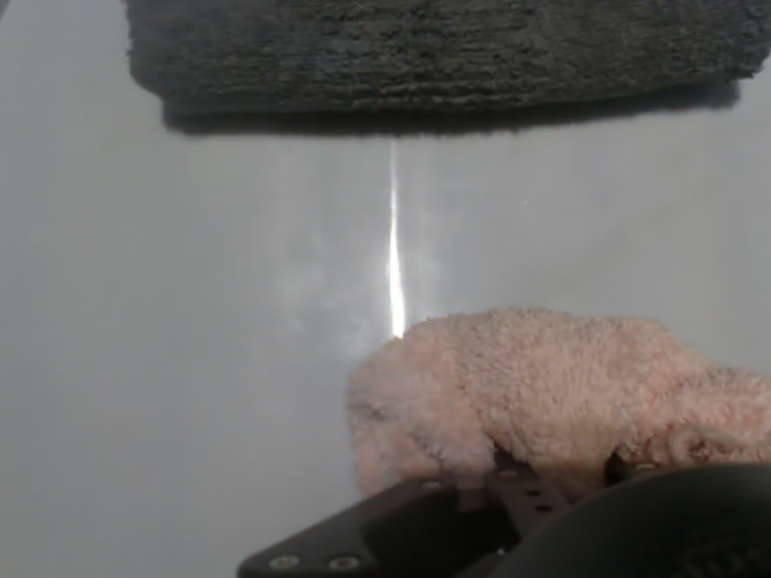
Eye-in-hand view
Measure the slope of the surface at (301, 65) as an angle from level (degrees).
38

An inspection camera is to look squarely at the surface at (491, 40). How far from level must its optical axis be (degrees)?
73

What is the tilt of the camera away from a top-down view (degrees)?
8

